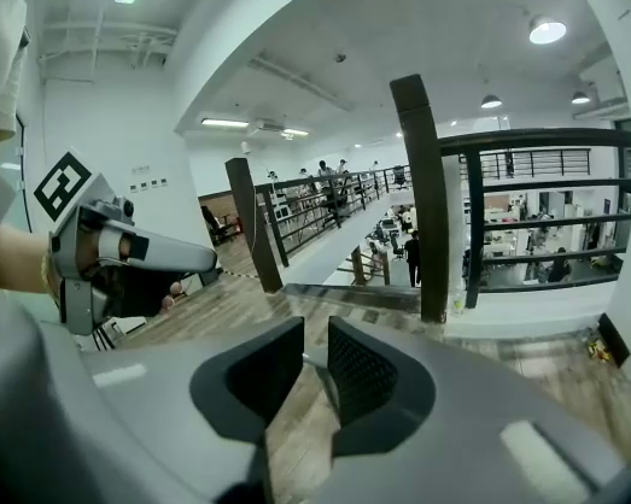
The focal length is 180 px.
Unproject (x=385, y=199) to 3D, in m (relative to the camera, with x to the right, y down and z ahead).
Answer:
(2.166, -1.589, 5.254)

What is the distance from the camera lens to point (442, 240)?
748 mm

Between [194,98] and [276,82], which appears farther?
[276,82]

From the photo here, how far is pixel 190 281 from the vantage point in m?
2.073

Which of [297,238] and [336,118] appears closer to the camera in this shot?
[297,238]

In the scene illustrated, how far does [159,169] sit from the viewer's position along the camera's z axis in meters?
1.743

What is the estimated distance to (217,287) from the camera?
2.124 meters

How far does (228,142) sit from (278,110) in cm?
170.9

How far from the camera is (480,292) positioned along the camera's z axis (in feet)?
2.572

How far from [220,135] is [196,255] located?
5.742 metres

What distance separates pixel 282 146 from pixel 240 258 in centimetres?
477.9

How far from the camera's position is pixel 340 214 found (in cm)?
336.4

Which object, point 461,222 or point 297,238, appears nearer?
point 461,222

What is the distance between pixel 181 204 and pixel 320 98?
443.0cm

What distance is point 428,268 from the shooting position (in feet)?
2.753

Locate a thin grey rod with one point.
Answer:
(317, 359)

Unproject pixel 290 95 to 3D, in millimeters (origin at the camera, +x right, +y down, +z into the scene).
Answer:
(-649, -3862, 3567)

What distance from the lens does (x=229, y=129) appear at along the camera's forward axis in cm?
414.7
